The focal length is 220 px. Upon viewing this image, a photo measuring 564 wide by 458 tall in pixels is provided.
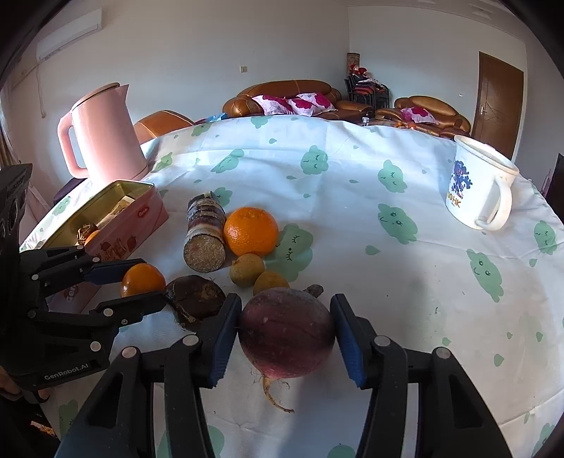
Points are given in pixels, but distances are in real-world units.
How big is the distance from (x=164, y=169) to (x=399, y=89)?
4252mm

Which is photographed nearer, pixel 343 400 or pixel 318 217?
pixel 343 400

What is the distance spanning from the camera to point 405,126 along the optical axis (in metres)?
1.556

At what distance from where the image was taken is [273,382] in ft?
0.362

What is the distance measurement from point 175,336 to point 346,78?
4660mm

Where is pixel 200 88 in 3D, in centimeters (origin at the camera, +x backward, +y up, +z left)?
(-194.1, 183.2, 99.9)

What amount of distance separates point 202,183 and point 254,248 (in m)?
0.195

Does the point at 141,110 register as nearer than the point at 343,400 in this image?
No

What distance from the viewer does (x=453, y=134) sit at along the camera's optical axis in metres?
1.910

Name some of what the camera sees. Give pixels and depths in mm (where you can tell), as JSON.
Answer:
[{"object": "purple radish", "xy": [286, 331], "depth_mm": 87}, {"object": "pink kettle", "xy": [102, 134]}]

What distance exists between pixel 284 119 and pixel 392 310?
1.136ft

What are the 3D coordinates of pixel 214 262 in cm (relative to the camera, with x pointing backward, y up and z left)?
(-17.4, -1.6, 5.9)

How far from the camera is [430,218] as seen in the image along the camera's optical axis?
210 millimetres

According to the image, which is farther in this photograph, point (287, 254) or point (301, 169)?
point (301, 169)

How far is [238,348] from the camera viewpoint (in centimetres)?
12.8

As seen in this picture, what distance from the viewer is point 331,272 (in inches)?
6.60

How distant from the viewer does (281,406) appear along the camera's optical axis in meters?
0.099

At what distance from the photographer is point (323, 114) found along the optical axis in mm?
2354
